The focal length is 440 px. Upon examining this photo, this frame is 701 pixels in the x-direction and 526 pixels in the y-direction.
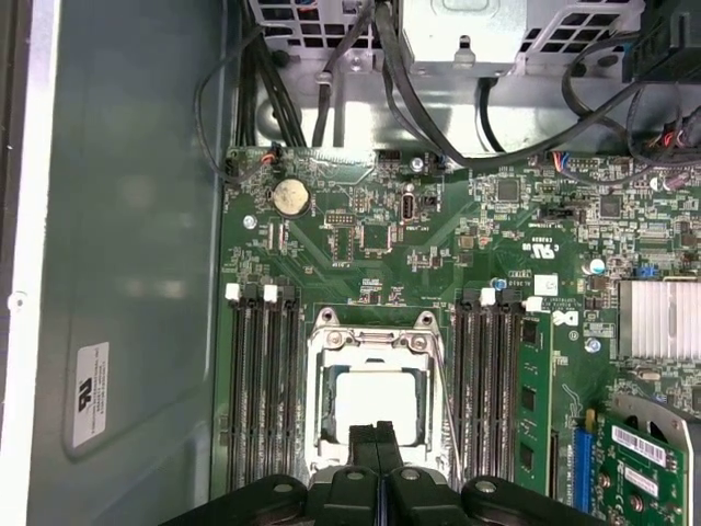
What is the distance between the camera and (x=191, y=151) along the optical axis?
210mm

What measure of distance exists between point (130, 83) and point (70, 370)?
99 millimetres

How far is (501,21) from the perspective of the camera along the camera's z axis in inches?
6.58

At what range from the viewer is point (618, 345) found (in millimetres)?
240

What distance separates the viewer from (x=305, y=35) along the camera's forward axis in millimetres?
246

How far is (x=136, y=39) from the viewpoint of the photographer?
15.5 cm

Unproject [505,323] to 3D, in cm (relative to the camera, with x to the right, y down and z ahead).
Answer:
(8.6, 3.1, 23.7)

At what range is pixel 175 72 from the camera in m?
0.189

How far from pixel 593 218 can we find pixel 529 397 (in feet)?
0.350

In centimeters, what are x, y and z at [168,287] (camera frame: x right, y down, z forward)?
(-7.9, 0.9, 19.1)

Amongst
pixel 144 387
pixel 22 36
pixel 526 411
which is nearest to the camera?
pixel 22 36

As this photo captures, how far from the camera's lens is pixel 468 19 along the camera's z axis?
168mm

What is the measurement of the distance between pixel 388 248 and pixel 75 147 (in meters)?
0.161

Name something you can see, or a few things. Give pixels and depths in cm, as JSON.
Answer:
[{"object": "cover", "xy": [372, 341], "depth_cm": 23.8}, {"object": "cpu", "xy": [372, 397], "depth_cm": 23.4}, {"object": "smaller sticker", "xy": [641, 481], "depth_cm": 19.1}, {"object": "white sticker", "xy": [89, 395], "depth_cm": 13.5}, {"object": "green card", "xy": [613, 482], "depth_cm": 21.0}]

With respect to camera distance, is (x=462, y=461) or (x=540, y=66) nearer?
(x=462, y=461)

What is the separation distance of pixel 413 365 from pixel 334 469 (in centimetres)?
12.7

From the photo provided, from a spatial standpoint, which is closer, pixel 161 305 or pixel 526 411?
pixel 161 305

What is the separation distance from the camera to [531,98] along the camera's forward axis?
262 millimetres
